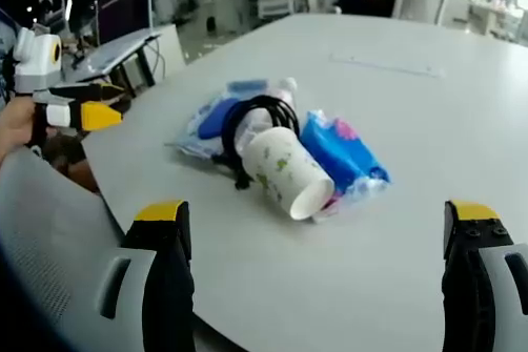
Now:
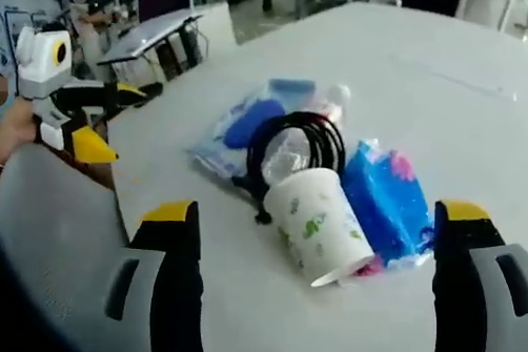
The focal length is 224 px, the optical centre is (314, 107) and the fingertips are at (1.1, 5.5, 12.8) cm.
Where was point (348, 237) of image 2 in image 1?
[309, 167]
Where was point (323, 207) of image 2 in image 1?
[288, 149]
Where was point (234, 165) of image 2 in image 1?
[211, 149]
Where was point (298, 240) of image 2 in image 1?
[273, 175]
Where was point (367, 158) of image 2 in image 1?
[316, 122]
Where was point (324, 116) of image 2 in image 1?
[278, 98]
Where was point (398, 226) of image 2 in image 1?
[349, 164]
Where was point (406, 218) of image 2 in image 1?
[355, 160]
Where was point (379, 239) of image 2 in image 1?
[335, 176]
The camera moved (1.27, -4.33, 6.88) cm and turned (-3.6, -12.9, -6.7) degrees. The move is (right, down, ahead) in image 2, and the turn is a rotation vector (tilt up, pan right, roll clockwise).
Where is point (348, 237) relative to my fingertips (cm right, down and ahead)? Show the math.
Same point in image 1: (309, 167)
Lens distortion: too large to triangulate
Estimated depth ≈ 12.9 cm
Right of the camera ≈ 2.2 cm
Down from the camera ≈ 8.7 cm
Offset = (right, down, depth) - fingertips = (2.2, 8.7, 12.9) - (1.1, 5.5, 12.8) = (1.1, 3.2, 0.1) cm
Between the fingers? no
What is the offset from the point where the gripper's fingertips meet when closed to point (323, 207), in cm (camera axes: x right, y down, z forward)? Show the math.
Same point in image 1: (288, 149)
Lens distortion: too large to triangulate
Estimated depth ≈ 14.6 cm
Right of the camera ≈ 0.6 cm
Down from the camera ≈ 7.1 cm
Offset = (right, down, depth) - fingertips = (0.6, 7.1, 14.6) - (1.1, 5.5, 12.8) = (-0.5, 1.6, 1.8) cm
Between the fingers? no
